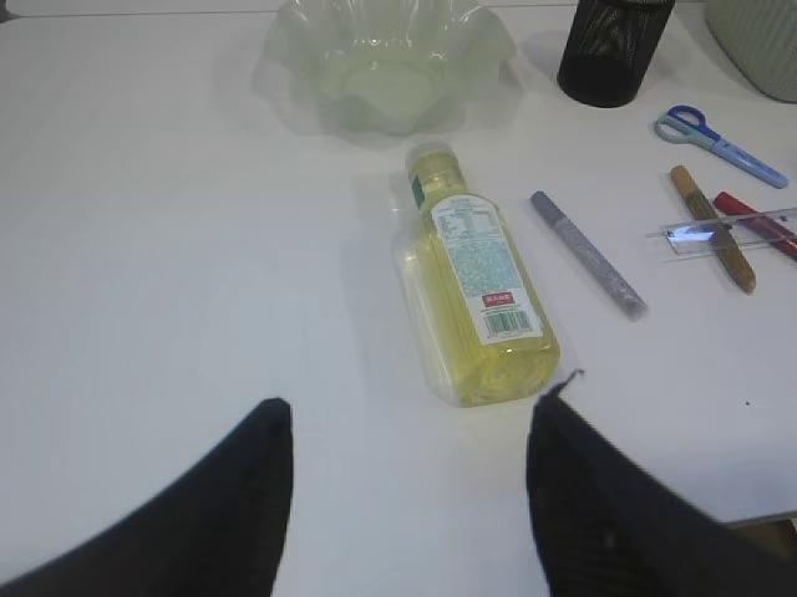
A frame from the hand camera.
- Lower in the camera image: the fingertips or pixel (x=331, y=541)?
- Pixel (x=331, y=541)
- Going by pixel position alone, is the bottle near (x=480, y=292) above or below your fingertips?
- Above
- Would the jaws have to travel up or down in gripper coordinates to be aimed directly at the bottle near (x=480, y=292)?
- Down
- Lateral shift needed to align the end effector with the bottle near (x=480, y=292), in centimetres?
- Right: 4.4 cm
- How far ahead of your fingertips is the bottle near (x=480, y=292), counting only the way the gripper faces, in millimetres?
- About 237 mm
